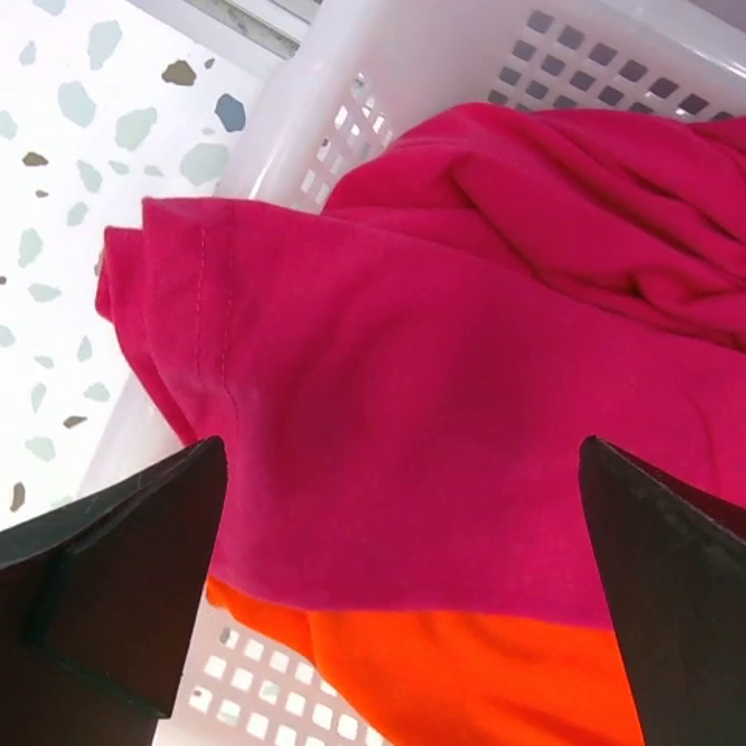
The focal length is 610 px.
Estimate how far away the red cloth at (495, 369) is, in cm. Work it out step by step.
True size ~ 16.2 cm
Edge pixels: (495, 108), (495, 613)
Size in the image = 613 - 108 = 505 px
Distance from the camera = focal length * true size / size in the image = 610 * 16.2 / 505 = 19.6 cm
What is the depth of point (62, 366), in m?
0.272
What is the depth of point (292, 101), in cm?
16.4
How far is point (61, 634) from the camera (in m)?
0.079
